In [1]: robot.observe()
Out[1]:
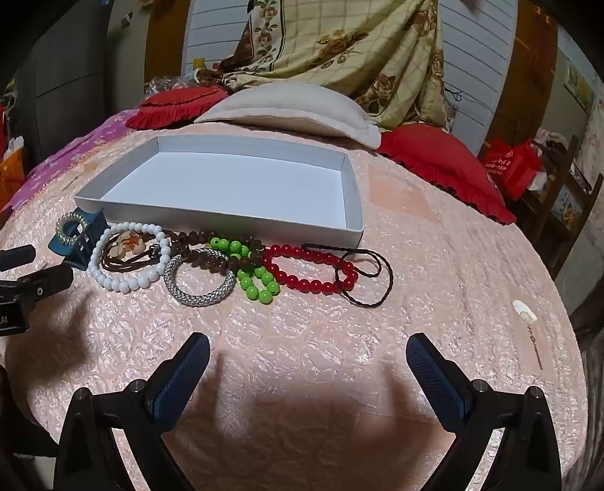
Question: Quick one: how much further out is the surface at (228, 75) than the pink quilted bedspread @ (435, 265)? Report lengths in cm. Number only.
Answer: 60.0

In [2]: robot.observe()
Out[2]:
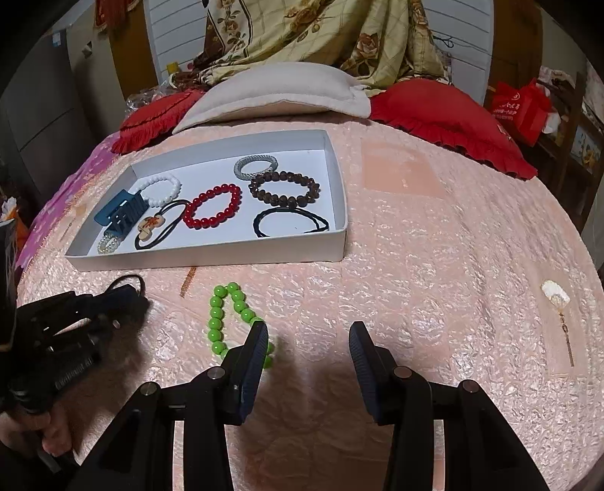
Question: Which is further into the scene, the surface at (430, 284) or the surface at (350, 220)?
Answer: surface at (350, 220)

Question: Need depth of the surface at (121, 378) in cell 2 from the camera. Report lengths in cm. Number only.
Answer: 12.2

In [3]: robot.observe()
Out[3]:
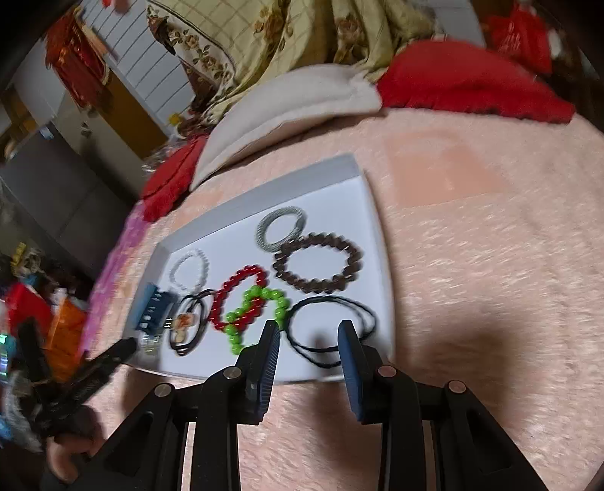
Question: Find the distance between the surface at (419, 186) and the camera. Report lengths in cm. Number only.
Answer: 19.6

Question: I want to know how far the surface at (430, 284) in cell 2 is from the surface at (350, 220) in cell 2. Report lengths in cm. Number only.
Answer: 9.3

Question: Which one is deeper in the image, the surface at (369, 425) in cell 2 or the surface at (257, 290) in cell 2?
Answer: surface at (257, 290) in cell 2

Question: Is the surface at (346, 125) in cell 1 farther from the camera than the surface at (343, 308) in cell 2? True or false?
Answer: true

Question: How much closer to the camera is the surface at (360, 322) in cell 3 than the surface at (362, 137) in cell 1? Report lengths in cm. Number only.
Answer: 27.7

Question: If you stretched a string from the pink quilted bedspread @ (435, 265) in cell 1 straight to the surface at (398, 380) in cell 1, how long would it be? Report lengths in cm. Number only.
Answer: 14.5

